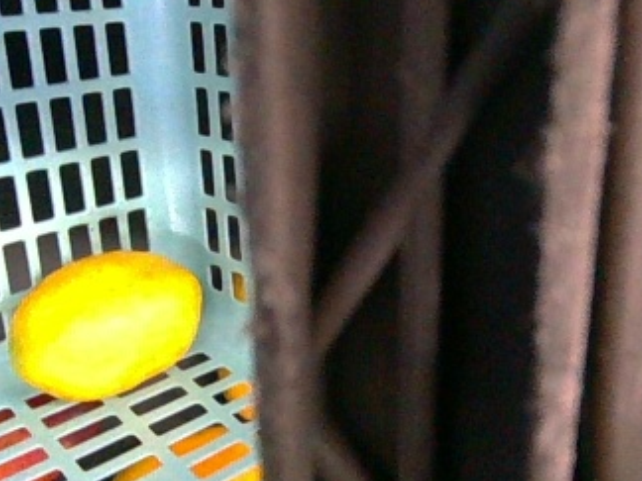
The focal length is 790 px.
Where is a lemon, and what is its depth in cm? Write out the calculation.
Location: (107, 323)
Edge pixels: (10, 353), (202, 298)
Size in pixels = √((202 - 10)² + (353 - 298)²) = 200 px
True size ≈ 7.9 cm
Depth = focal length × true size / size in pixels = 790 × 7.9 / 200 = 31.2 cm
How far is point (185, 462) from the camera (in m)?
0.29
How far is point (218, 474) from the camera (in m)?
0.29
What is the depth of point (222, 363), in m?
0.35
